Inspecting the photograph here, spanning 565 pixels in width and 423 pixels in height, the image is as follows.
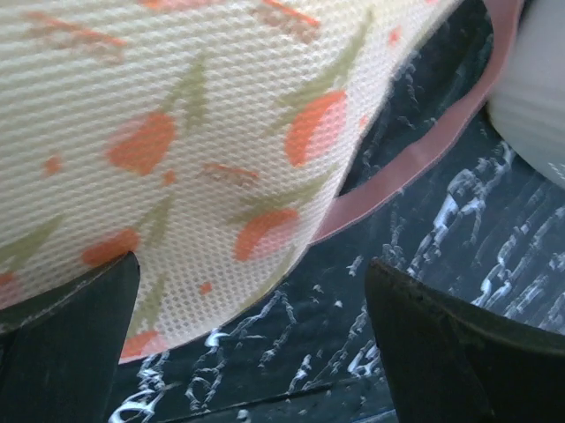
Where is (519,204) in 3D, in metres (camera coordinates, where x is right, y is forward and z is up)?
(0.206, 0.346, 0.006)

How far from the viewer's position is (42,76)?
92mm

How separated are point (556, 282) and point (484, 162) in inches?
13.32

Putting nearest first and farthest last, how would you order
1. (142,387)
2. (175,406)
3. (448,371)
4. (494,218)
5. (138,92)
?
(448,371) → (138,92) → (142,387) → (175,406) → (494,218)

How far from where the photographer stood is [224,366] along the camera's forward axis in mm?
258

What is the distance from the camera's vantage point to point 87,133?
105 millimetres

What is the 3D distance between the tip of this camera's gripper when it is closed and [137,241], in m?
0.043

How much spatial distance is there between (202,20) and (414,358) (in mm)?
108

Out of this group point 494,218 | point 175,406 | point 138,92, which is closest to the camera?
point 138,92

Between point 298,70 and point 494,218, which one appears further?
point 494,218

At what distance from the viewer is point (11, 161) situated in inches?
3.84

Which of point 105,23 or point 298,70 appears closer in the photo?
point 105,23

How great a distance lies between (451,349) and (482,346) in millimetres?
12

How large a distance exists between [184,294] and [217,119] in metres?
0.074

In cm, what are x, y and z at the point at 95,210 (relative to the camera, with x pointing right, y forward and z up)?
(-6.0, 11.8, 0.0)

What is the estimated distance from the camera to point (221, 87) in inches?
4.58

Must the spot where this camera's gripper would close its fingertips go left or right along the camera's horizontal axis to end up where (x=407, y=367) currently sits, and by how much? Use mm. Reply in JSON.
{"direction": "right", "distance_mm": 47}

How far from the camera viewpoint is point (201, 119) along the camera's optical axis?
0.390ft

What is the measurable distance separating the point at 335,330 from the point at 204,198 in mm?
210

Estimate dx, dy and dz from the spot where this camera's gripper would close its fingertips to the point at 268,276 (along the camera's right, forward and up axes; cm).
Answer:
(0.7, 2.1, -0.9)

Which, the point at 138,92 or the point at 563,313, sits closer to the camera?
the point at 138,92

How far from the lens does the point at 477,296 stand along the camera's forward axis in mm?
411

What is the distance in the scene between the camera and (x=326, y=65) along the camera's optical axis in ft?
0.418

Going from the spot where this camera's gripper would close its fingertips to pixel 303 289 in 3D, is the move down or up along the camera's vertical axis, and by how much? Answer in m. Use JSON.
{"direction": "down", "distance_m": 0.032}

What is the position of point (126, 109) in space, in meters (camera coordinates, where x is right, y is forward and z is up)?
(-0.045, 0.106, 0.029)

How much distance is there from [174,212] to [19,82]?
0.061 meters

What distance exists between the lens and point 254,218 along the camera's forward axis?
0.490 feet
